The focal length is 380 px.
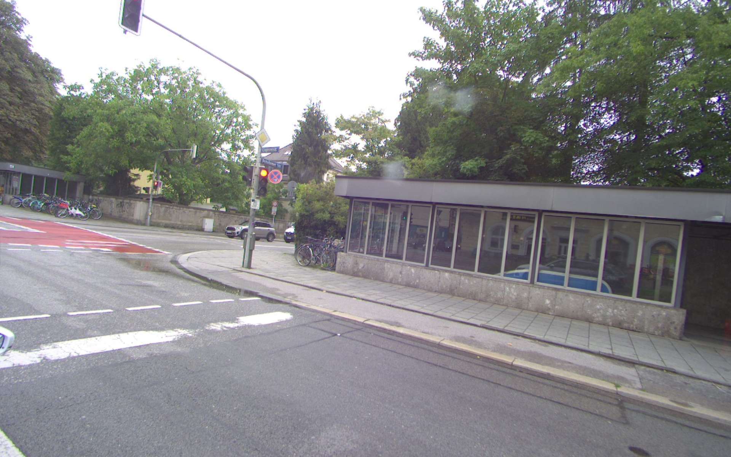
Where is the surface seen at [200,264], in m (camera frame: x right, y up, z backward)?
(-5.04, -0.75, -11.37)

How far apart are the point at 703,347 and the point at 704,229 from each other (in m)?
3.60

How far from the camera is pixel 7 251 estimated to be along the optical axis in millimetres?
9259

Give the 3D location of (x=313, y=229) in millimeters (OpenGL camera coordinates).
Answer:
(-2623, 438, -18460)

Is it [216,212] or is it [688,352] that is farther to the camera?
[216,212]

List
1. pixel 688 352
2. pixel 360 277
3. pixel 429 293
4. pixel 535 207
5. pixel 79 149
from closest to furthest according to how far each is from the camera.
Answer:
pixel 688 352
pixel 535 207
pixel 429 293
pixel 360 277
pixel 79 149

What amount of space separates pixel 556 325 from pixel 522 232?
582 cm

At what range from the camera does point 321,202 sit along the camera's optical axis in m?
18.0

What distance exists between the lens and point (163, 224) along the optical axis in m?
29.1

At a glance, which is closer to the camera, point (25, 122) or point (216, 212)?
point (216, 212)

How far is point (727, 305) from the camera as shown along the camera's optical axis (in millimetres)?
10430

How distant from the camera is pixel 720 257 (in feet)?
34.6

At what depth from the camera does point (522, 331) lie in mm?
7214

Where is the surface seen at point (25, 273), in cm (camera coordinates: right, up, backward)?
(-647, -63, -711)

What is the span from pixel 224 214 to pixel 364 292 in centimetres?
2761

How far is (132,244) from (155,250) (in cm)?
129

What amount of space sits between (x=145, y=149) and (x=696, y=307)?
106 ft

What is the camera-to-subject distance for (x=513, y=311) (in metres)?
9.02

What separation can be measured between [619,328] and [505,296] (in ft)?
8.17

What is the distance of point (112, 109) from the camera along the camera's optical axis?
25082 mm

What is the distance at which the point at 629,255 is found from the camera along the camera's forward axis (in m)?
11.7

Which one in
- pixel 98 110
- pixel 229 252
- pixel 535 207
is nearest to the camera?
pixel 535 207

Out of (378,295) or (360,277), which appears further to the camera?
(360,277)
